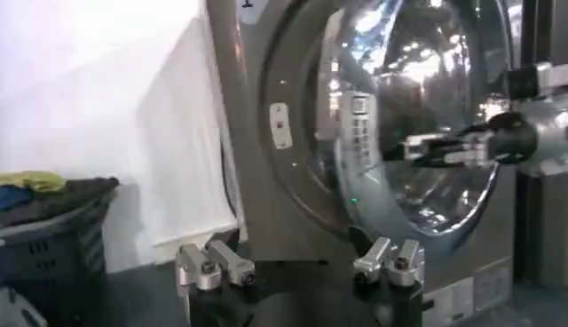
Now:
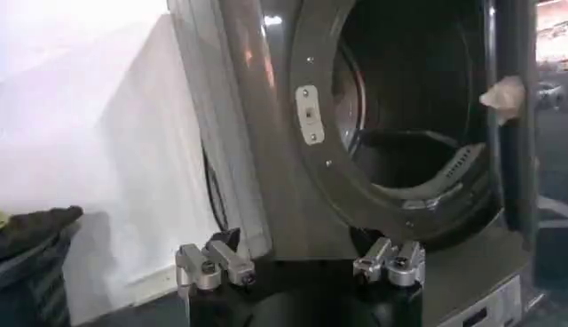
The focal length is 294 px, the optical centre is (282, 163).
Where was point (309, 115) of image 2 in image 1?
[279, 127]
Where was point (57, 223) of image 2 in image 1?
[99, 190]
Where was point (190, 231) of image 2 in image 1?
[206, 207]
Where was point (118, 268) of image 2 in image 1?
[146, 232]
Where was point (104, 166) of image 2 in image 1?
[138, 146]
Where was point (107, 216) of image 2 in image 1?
[139, 187]
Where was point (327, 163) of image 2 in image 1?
[294, 164]
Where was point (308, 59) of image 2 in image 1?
[281, 81]
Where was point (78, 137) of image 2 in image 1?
[119, 120]
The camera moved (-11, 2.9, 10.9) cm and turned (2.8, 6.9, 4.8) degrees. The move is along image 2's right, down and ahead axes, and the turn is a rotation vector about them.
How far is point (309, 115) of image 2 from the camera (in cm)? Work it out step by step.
Same point in image 1: (279, 127)
Lens distortion: small
With the camera's turn undone = (279, 127) rotated by (-2.8, -6.9, -4.8) degrees = (241, 143)
Shift in x = 241 - 309 = -68 px
Pixels from centre = 241 - 282 = -41 px
Depth = (focal length × move right - pixels from centre × move ahead) / shift = (294 × (-11) - (-41) × 10.9) / (-68) = (-3234 - (-446.9)) / (-68) = -2787.1 / (-68) = 41.0 cm
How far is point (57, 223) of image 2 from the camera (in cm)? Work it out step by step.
Same point in image 1: (99, 190)
Lens distortion: small
With the camera's turn undone = (99, 190) rotated by (-2.8, -6.9, -4.8) degrees = (48, 226)
Shift in x = 48 - 57 = -9 px, too small to triangulate
Estimated depth ≈ 73.7 cm
